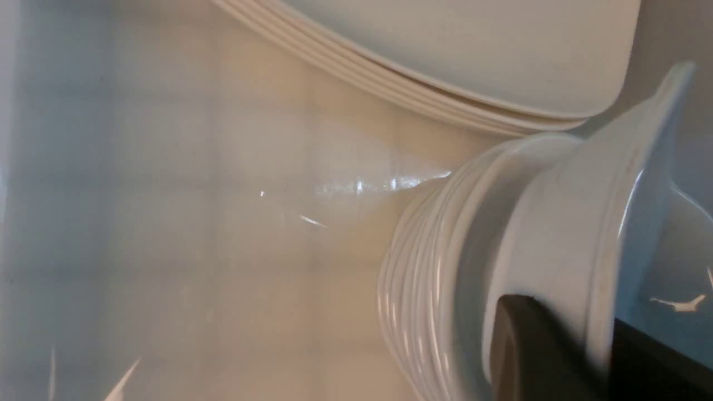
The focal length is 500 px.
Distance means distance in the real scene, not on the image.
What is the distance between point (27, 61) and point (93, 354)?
13.0 cm

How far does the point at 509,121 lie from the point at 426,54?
0.049m

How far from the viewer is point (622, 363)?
0.295ft

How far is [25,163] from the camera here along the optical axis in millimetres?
213

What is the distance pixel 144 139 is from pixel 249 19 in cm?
7.3

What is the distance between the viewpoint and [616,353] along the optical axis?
9.2 centimetres

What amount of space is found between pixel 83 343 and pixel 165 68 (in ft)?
0.419

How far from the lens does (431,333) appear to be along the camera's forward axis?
0.168 metres

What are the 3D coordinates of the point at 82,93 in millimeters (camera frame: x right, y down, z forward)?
(-123, -50, 225)

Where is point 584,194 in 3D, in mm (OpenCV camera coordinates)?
(47, -3, 105)

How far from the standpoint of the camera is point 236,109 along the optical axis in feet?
0.802

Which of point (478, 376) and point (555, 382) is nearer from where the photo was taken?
point (555, 382)

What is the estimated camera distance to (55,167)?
21.8 centimetres

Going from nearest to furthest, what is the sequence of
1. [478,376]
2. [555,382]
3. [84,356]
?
[555,382] < [478,376] < [84,356]

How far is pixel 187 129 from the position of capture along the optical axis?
9.32 inches

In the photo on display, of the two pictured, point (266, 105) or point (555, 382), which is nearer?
point (555, 382)

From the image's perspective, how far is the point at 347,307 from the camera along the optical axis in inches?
9.76
